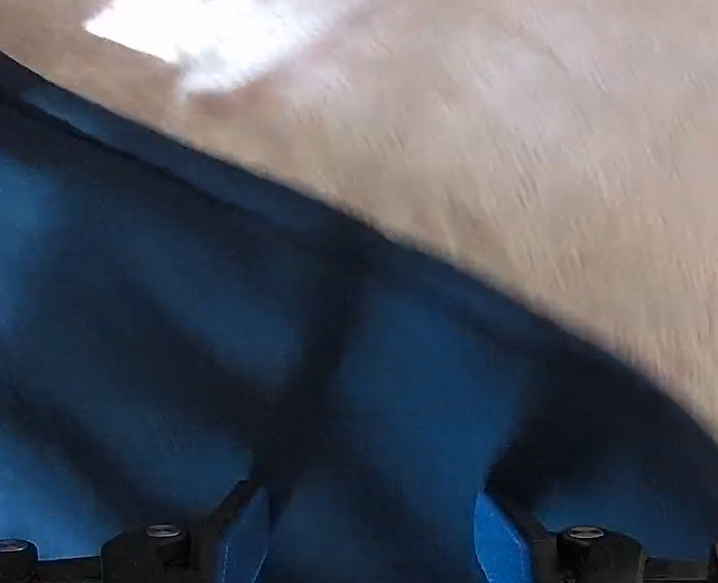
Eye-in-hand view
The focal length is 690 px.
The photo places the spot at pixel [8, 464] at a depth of 14.6 centimeters.
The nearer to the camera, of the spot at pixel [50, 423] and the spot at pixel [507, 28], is the spot at pixel [50, 423].
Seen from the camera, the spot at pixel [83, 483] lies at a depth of 14.6 centimeters.
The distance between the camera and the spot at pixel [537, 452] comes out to 14.5 centimeters.
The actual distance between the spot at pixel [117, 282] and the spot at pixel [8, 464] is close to 5.0 centimeters.
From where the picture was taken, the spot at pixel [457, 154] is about 19.5 centimeters away.
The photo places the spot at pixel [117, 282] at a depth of 15.5 centimeters.
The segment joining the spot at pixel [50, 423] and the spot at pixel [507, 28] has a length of 17.3 centimeters.
